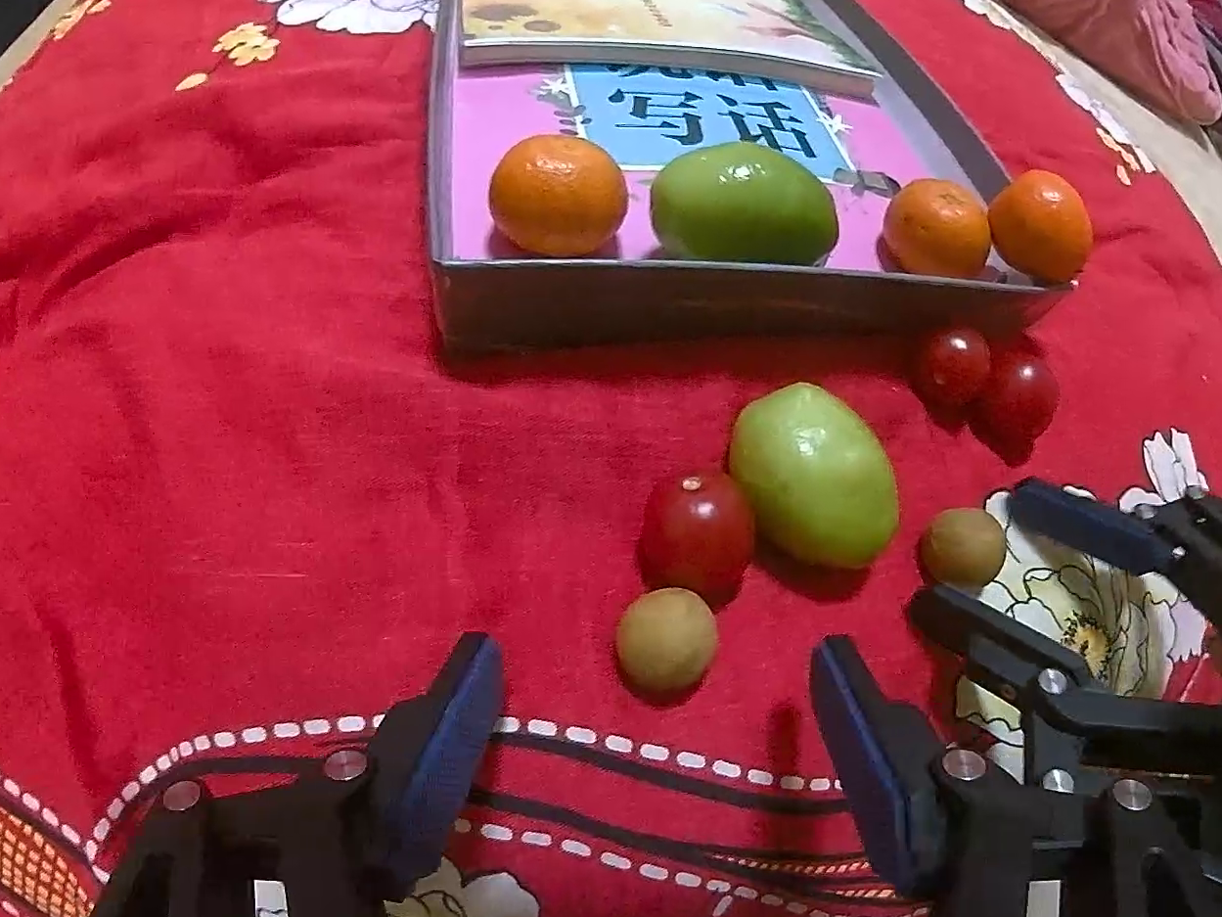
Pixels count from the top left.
Width of the red cherry tomato greater than 1.3 centimetres?
Yep

Could you tell me the width of the green mango, in cm? A rough figure will do. Spell it out.
Four centimetres

What's the as-the-crow-flies distance from the small brown longan at x=667, y=638 to the tangerine at x=560, y=193, in cm? A rough figure will do. Spell it out.
Twelve centimetres

Along the viewing direction, how far away is the grey tray, in cm? A rough figure will do. Spell it out.
Sixteen centimetres

